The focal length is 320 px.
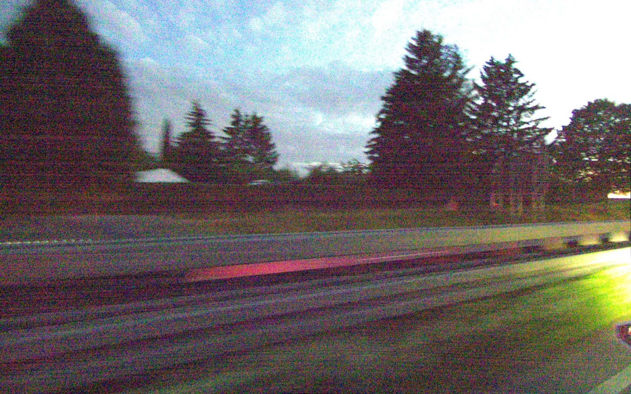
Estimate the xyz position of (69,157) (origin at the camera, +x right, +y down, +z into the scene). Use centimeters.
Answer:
(-1218, -197, 1587)

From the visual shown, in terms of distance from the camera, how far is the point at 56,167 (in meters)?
15.6

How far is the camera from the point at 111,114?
1600cm

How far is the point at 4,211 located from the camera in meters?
16.4

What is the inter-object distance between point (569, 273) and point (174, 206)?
63.8ft

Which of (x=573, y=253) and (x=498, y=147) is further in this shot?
(x=498, y=147)

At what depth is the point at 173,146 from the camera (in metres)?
29.7

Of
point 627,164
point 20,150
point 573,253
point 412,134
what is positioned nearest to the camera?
point 573,253

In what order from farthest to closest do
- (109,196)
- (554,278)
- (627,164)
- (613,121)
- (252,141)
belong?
(252,141) → (613,121) → (627,164) → (109,196) → (554,278)

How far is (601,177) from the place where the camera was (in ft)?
121

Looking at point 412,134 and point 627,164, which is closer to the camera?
point 412,134

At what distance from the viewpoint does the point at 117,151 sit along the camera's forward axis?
1701cm

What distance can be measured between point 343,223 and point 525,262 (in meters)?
15.1

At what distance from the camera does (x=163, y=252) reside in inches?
198

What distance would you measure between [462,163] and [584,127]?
2006 cm

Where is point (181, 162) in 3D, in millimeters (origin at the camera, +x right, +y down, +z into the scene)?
(-13556, -3535, 32061)

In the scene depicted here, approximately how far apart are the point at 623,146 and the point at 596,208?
7.50 meters

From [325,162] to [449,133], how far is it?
12635 mm

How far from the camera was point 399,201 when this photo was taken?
29.9 metres

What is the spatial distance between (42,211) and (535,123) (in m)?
45.7

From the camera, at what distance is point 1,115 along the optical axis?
13.8 m

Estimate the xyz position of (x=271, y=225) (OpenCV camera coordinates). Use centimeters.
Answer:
(-240, 130, 1685)
